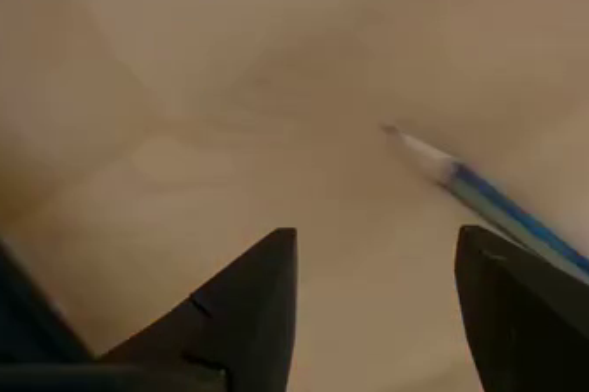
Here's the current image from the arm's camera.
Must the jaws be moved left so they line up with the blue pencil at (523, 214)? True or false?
false
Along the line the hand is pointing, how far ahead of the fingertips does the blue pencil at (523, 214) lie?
roughly 3.4 cm
